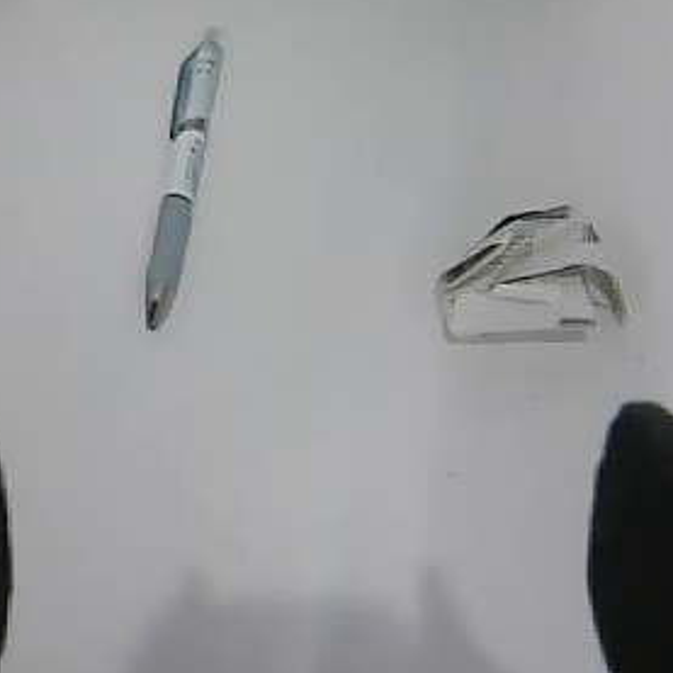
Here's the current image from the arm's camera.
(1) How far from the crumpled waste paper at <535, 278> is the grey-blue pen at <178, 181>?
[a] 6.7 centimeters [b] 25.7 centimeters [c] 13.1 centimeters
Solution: c
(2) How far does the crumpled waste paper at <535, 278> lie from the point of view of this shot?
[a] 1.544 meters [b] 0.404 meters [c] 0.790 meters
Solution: b
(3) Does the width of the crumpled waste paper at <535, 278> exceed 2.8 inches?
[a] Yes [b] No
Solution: b
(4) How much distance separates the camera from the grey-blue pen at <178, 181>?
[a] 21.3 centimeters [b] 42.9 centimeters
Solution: b
